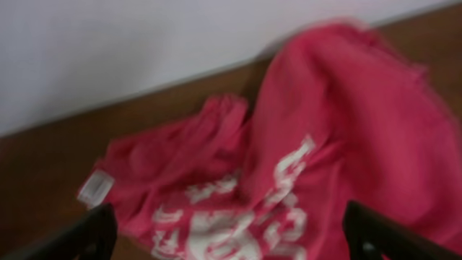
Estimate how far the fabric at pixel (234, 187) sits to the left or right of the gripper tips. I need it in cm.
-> 0.4 cm right.
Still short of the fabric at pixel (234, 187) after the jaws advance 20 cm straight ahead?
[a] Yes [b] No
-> b
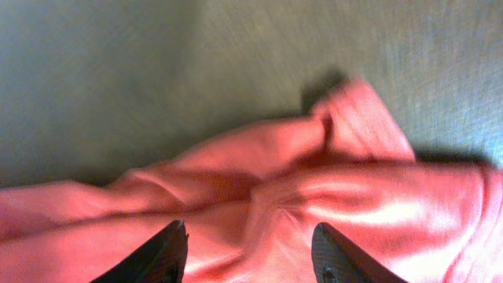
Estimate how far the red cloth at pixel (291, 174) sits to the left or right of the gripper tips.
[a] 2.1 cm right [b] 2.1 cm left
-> a
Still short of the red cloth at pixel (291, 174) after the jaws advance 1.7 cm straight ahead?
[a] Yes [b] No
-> a
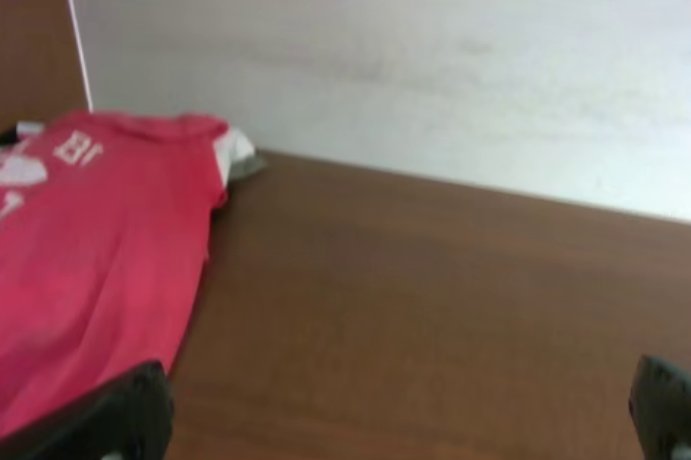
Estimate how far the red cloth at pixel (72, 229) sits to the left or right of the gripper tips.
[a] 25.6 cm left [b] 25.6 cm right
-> a
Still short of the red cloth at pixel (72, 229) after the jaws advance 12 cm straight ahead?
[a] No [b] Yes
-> b
